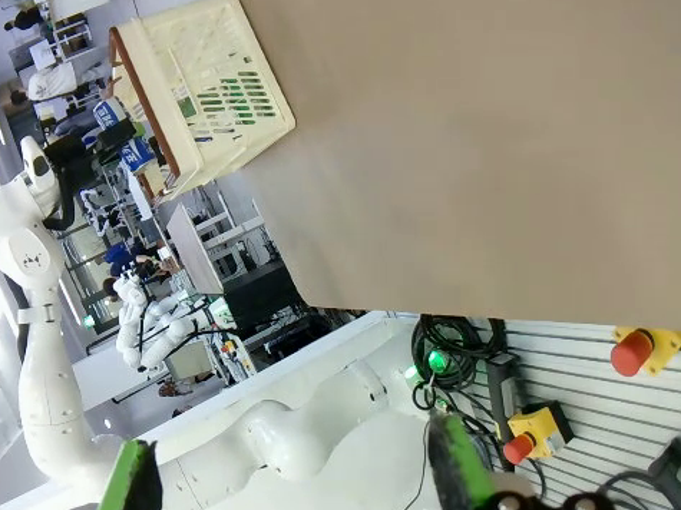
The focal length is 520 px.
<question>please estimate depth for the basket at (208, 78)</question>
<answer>0.70 m.</answer>
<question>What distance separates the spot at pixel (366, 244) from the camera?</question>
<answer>0.75 m.</answer>
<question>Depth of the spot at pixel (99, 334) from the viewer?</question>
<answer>5.72 m.</answer>
